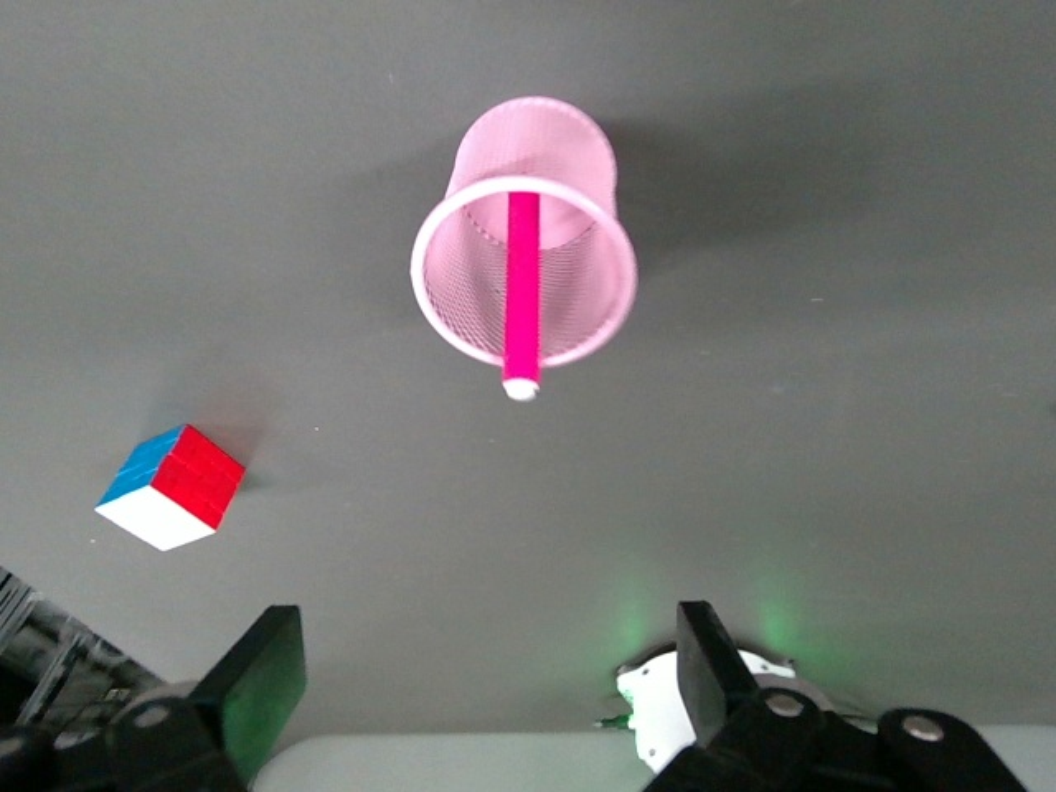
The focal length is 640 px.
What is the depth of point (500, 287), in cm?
32.0
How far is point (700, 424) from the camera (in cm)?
44.3
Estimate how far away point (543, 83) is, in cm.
29.7
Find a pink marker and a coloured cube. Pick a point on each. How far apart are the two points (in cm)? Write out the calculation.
Pink marker: at (522, 372), depth ≈ 26.5 cm
Coloured cube: at (170, 494), depth ≈ 43.9 cm
Offset in the image plane ≈ 25.7 cm
Depth offset = 43.9 - 26.5 = 17.4 cm
Total distance = √(offset in the image plane² + depth offset²) = √(25.7² + 17.4²) = 31.0 cm
